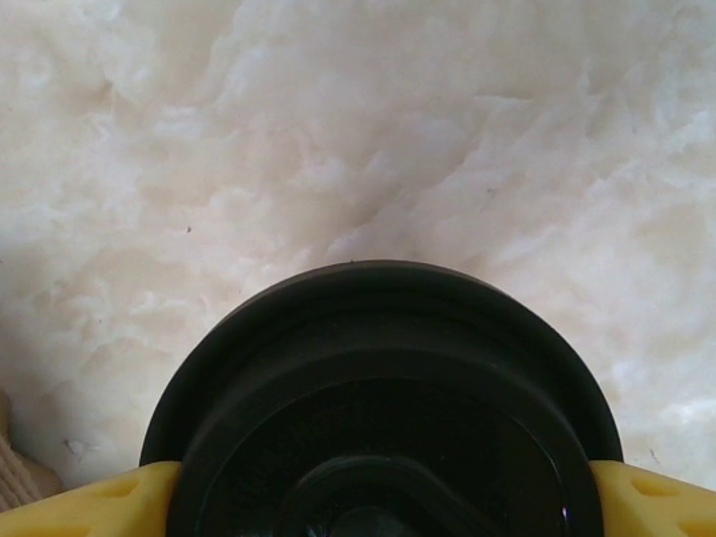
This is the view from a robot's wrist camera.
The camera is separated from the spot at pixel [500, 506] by 8.0 cm.
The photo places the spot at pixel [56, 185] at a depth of 22.8 cm.
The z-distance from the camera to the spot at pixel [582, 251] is 21.3 cm.
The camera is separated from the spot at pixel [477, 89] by 21.1 cm.
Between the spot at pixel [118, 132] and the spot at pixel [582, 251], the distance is 19.6 cm.
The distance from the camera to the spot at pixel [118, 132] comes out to 22.4 cm.
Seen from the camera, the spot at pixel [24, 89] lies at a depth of 22.5 cm.
